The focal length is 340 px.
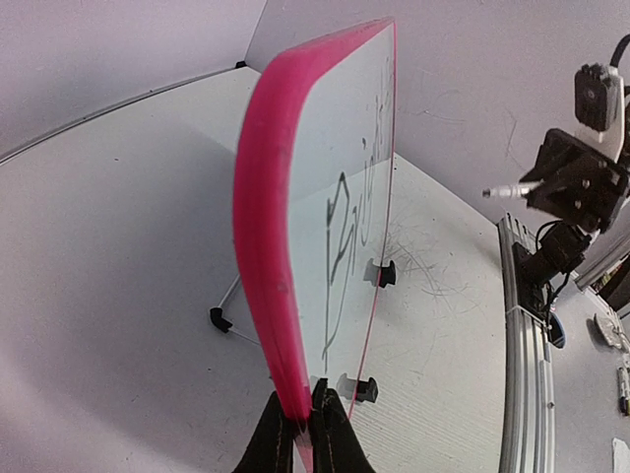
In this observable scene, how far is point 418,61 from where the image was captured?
23.89 inches

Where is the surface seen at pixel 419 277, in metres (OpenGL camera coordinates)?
(0.161, -0.067, -0.455)

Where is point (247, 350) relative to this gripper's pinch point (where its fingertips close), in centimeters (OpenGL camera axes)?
(-5.4, -5.8, -19.8)

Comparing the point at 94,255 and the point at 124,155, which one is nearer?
the point at 94,255

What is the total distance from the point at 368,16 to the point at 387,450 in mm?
734

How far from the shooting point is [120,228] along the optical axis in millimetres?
319

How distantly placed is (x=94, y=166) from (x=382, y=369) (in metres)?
0.416

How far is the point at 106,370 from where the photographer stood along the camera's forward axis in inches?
8.86

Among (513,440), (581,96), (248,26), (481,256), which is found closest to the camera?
(581,96)

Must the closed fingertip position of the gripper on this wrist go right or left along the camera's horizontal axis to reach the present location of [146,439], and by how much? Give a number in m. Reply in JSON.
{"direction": "left", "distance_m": 0.123}

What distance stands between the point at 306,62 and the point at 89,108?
0.535m

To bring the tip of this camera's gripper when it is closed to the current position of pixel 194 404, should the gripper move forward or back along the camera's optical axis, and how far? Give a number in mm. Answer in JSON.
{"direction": "forward", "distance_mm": 145}

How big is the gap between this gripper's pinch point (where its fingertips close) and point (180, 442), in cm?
19.2

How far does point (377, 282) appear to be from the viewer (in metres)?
0.413

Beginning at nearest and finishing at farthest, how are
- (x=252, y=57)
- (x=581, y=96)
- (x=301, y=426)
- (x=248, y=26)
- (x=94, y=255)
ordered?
(x=301, y=426) < (x=581, y=96) < (x=94, y=255) < (x=248, y=26) < (x=252, y=57)

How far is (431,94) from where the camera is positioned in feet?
2.071

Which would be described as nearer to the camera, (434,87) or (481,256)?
(481,256)

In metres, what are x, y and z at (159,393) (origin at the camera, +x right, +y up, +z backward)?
(-0.119, -0.133, -0.233)

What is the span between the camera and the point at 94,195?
1.087 feet

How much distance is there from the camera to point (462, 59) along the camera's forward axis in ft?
1.858

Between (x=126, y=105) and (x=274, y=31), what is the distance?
1.343 ft

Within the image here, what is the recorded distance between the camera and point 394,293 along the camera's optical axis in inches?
16.29

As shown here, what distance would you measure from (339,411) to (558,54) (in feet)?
2.433

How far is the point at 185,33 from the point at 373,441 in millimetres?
678

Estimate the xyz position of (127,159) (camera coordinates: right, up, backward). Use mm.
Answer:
(-233, 92, -388)

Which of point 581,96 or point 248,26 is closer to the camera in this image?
point 581,96

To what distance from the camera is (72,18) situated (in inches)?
11.88
